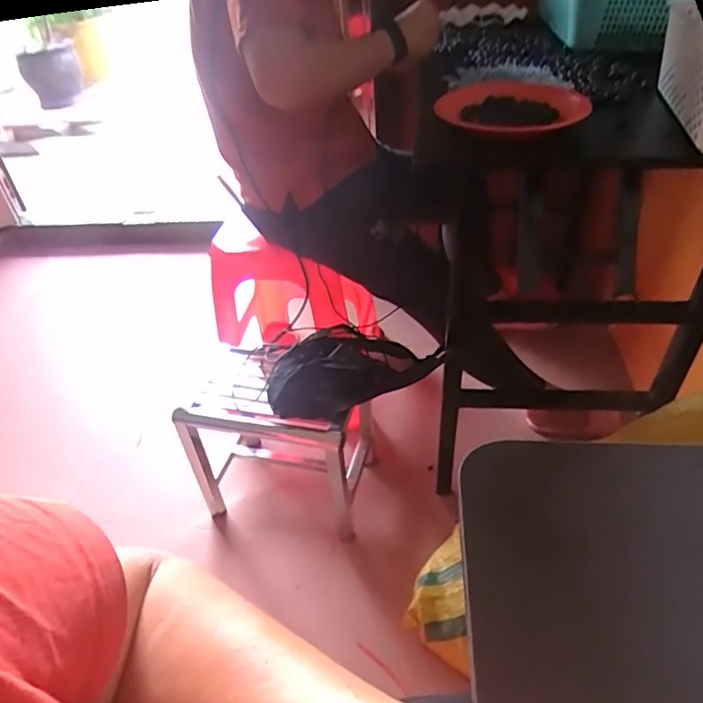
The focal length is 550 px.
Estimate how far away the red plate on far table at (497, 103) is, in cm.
79.2
